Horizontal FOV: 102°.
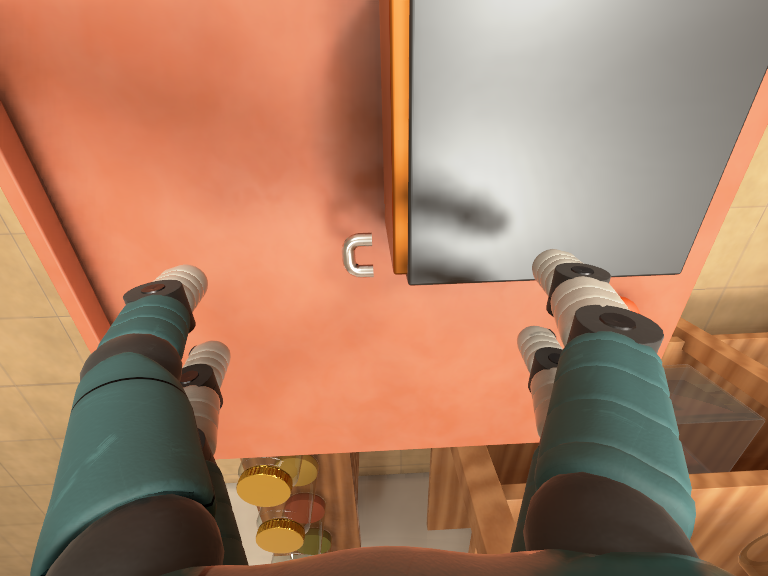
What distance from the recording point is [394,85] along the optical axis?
5.48 inches

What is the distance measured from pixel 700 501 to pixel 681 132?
79.3cm

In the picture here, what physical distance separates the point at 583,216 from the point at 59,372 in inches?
77.51

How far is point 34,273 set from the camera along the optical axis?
1.153 m

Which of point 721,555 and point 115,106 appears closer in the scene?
point 115,106

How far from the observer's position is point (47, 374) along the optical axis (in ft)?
4.445

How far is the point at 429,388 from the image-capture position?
38.5 centimetres

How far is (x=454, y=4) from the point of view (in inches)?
4.87

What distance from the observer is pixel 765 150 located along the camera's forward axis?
3.482 ft

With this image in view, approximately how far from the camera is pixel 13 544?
74.69 inches

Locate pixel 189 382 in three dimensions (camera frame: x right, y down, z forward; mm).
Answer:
(-71, 35, 114)

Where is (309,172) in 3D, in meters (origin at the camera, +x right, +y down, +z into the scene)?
(-0.065, -0.100, 0.270)

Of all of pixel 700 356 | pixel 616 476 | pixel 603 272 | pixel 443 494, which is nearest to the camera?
pixel 616 476

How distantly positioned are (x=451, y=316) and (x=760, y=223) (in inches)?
63.41

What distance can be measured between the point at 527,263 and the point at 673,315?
30.6 centimetres

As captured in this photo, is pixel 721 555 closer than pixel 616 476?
No

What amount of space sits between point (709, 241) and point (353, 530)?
4.679 feet

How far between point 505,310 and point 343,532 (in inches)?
52.23

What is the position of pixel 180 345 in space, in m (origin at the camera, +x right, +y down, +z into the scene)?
(-0.056, 0.016, 0.085)

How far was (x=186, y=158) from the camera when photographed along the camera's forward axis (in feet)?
0.860

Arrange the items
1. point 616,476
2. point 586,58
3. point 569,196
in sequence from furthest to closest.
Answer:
point 569,196 > point 586,58 > point 616,476

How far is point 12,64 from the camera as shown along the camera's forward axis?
23.0cm

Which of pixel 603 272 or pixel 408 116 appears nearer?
pixel 603 272
